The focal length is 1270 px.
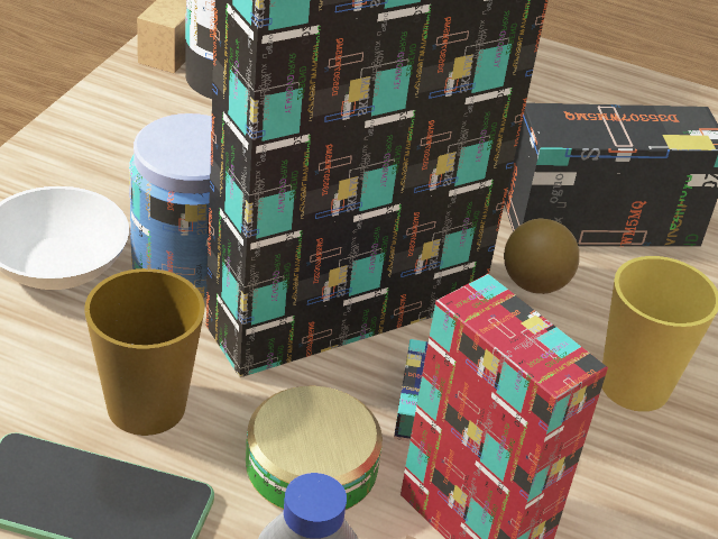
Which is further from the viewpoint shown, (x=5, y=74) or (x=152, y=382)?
(x=5, y=74)

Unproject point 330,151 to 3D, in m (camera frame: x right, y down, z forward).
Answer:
(-0.018, -0.073, 0.779)

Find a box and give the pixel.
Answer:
[163,35]

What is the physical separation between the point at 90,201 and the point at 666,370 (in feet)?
1.440

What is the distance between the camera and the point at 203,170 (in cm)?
86.1

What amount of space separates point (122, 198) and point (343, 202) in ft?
0.868

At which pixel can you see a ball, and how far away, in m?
[541, 256], 0.931 m

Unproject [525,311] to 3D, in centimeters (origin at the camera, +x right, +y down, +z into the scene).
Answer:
(9.1, 2.3, 69.7)

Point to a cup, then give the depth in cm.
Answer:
(651, 343), 83.2 cm

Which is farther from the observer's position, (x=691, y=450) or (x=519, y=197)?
(x=519, y=197)

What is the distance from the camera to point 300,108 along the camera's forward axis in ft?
2.445

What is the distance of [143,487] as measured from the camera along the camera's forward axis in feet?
2.558

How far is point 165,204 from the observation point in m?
0.866

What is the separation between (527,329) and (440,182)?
0.189 meters

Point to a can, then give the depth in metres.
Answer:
[312, 442], 0.785 metres

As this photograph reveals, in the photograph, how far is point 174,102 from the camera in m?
1.119

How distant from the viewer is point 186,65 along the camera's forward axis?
44.75 inches

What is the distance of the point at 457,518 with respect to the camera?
76.3 centimetres

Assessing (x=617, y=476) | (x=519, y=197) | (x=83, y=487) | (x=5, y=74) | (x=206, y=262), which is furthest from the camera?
(x=5, y=74)

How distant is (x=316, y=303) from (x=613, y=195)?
27.1 cm

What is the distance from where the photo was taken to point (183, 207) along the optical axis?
2.835 feet
